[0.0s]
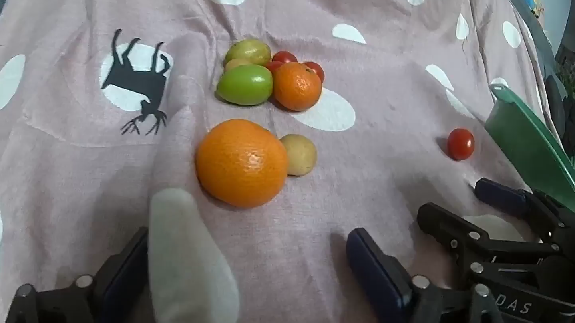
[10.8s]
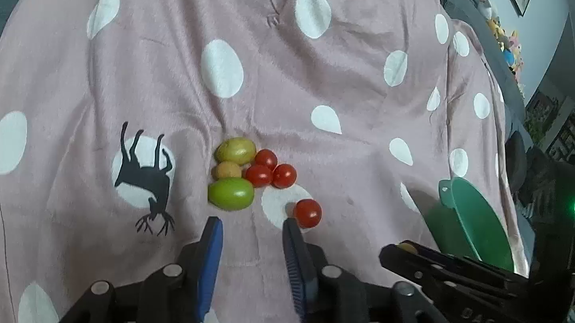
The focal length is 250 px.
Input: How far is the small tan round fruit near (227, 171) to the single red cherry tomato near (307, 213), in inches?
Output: 3.7
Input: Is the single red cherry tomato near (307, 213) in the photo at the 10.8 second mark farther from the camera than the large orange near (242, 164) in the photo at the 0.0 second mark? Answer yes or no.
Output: Yes.
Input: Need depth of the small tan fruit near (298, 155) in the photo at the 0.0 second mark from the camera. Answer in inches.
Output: 5.4
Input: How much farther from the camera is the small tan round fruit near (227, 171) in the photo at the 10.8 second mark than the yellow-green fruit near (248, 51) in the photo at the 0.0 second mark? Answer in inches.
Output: 1.5
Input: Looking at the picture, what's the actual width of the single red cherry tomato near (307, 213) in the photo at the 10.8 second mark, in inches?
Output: 1.2
